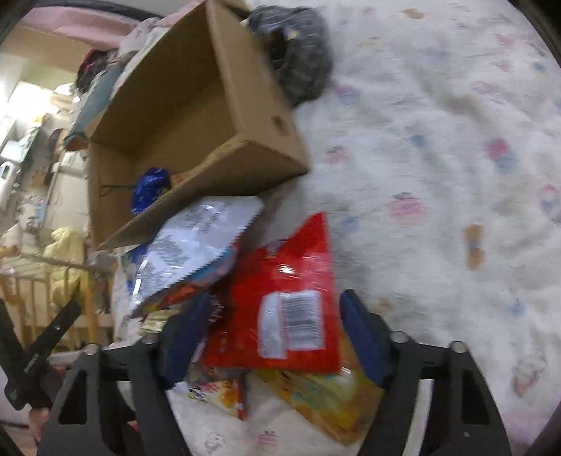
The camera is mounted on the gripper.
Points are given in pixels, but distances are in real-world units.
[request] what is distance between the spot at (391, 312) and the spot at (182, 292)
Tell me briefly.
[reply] ~13.0 centimetres
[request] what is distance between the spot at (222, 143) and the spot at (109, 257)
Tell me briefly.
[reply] ~171.0 centimetres
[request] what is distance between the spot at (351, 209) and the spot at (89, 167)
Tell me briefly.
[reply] ~35.4 centimetres
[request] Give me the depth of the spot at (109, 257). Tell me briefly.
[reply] The camera is 135.4 centimetres from the spot at (109, 257).
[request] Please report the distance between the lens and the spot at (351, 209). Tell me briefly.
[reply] Roughly 14.8 centimetres from the viewpoint.
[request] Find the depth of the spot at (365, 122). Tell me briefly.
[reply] Roughly 15.6 centimetres from the viewpoint.
